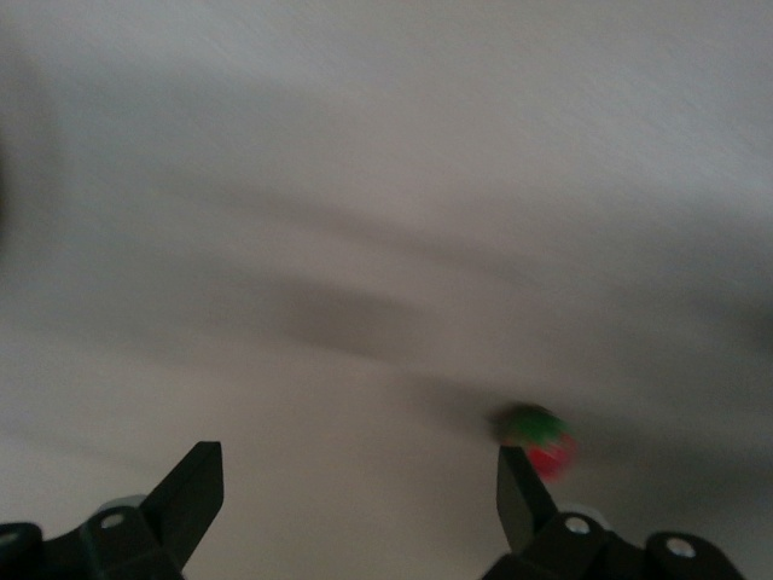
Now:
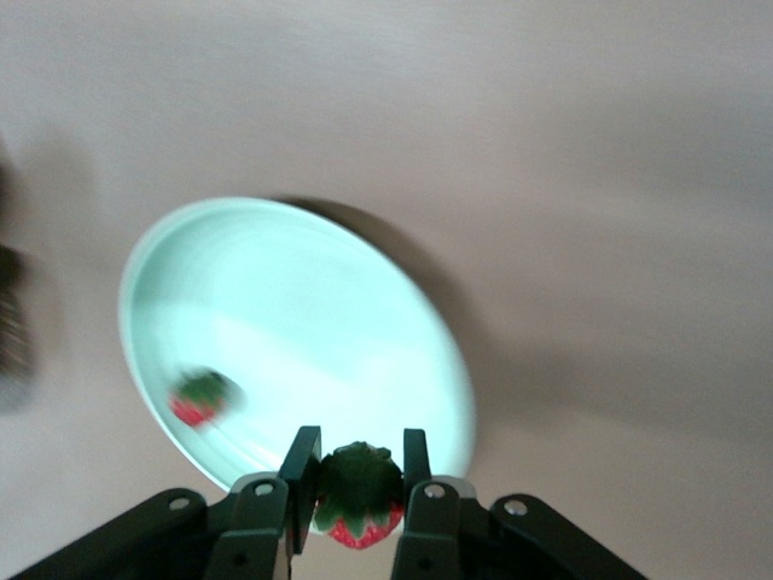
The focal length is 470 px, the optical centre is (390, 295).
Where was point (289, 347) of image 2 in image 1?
out of view
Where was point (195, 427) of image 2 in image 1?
out of view
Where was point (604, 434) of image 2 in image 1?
[96, 181]
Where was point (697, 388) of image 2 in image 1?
[153, 116]
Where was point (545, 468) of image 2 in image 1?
[59, 232]
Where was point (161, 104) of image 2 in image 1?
out of view
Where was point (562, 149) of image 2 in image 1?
out of view
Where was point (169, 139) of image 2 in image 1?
out of view
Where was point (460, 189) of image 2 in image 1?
out of view
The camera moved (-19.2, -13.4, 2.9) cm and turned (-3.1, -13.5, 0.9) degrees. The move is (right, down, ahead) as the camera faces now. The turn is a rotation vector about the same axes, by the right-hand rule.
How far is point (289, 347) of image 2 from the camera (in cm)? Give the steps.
Match in image 1: out of view, so can't triangulate
Depth by eye ≈ 26.1 cm
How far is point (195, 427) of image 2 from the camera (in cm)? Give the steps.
Match in image 1: out of view, so can't triangulate
Depth by eye ≈ 28.7 cm
